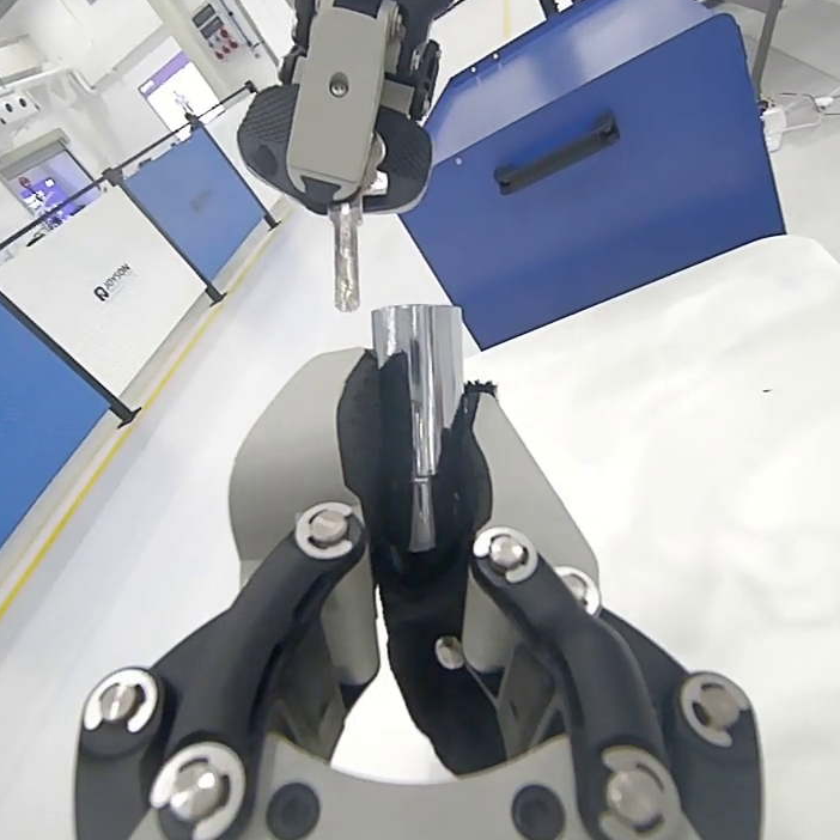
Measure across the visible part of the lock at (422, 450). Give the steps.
Actual span ≈ 5.0 cm
Endpoints: (415, 304), (428, 550)
Apparent span = √((428 − 415)² + (550 − 304)²) = 246 px
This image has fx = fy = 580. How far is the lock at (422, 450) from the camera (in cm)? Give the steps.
Depth = focal length × actual span ÷ apparent span = 580 × 5.0 ÷ 246 = 11.8 cm
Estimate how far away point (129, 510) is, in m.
2.49
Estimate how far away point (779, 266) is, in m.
0.56
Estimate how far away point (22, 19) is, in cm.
499.5
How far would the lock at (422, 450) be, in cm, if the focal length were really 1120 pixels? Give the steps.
Depth = focal length × actual span ÷ apparent span = 1120 × 5.0 ÷ 246 = 22.8 cm
